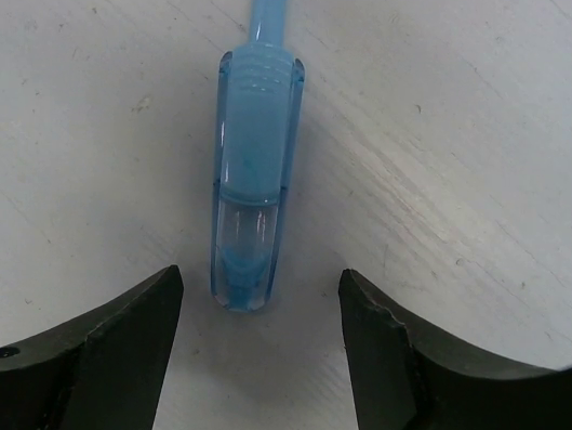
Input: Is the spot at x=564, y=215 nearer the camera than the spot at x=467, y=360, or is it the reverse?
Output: In the depth comparison of the spot at x=564, y=215 and the spot at x=467, y=360, the closer one is the spot at x=467, y=360.
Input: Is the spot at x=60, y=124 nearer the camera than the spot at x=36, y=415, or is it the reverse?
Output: In the depth comparison of the spot at x=60, y=124 and the spot at x=36, y=415, the closer one is the spot at x=36, y=415.
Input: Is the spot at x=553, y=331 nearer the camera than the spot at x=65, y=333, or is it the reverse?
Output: In the depth comparison of the spot at x=553, y=331 and the spot at x=65, y=333, the closer one is the spot at x=65, y=333.
